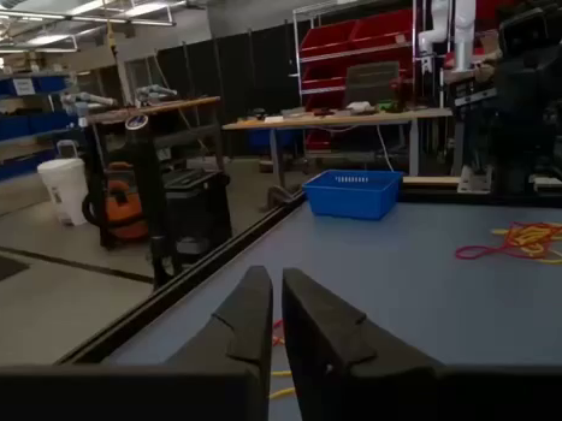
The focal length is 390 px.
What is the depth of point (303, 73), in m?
4.019
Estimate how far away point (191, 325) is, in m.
0.429
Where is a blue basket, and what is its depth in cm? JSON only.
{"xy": [349, 193], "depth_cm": 65.2}
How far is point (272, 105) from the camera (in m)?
4.391
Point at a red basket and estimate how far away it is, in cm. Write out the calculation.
Location: (329, 37)
Opposite edges: (300, 43), (349, 35)
Span in pixels = √((349 − 300)² + (43 − 35)²) = 50 px
Actual span ≈ 48.4 cm
Distance from the camera = focal length × actual span / span in pixels = 390 × 48.4 / 50 = 377.5 cm
